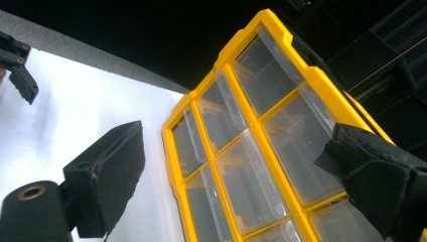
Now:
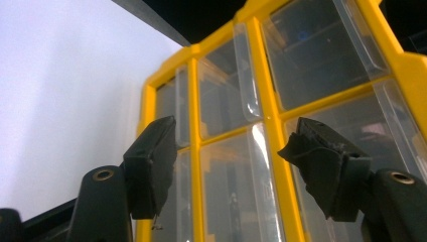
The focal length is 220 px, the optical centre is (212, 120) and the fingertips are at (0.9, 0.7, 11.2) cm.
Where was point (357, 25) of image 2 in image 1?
[282, 56]
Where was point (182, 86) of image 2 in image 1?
[191, 121]
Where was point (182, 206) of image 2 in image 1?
[213, 202]
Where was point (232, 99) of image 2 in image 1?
[228, 121]
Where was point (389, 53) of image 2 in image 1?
[300, 69]
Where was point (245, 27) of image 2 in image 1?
[222, 71]
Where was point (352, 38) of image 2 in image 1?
[282, 64]
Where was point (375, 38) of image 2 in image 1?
[292, 62]
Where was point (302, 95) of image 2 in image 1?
[269, 104]
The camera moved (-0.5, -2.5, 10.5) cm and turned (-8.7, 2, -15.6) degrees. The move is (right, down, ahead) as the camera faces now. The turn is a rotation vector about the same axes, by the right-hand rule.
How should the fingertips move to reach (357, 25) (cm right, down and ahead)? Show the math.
Same point in image 1: (282, 56)
Lens distortion: small
Without the rotation = (282, 56) rotated by (8.7, -2, 15.6) degrees = (297, 41)
Disparity in x = 297 − 357 = -60 px
Pixels from centre = 297 − 212 = 85 px
Depth = (focal length × move right − pixels from centre × move ahead) ÷ disparity = (220 × (-0.5) − 85 × 10.5) ÷ (-60) = (-110 − 892.5) ÷ (-60) = -1002.5 ÷ (-60) = 16.7 cm
Right of the camera = (x − centre x) × depth ÷ focal length = (357 − 212) × 16.7 ÷ 220 = 11.0 cm
Down from the camera = (y − centre y) × depth ÷ focal length = (25 − 120) × 16.7 ÷ 220 = -7.2 cm
Offset = (right, down, depth) − fingertips = (11.0, -7.2, 16.7) − (0.9, 0.7, 11.2) = (10.1, -7.9, 5.5) cm
Is that point where the fingertips would close? no
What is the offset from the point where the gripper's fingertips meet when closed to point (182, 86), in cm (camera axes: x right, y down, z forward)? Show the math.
Same point in image 1: (191, 121)
Lens distortion: small
Without the rotation = (191, 121) rotated by (8.7, -2, 15.6) degrees = (188, 81)
Disparity in x = 188 − 182 = 6 px, too small to triangulate
Estimated depth ≈ 29.0 cm
Right of the camera = (x − centre x) × depth ÷ focal length = (182 − 212) × 29.0 ÷ 220 = -4.0 cm
Down from the camera = (y − centre y) × depth ÷ focal length = (86 − 120) × 29.0 ÷ 220 = -4.5 cm
Offset = (right, down, depth) − fingertips = (-4.0, -4.5, 29.0) − (0.9, 0.7, 11.2) = (-4.9, -5.2, 17.8) cm
Is that point where the fingertips would close? no
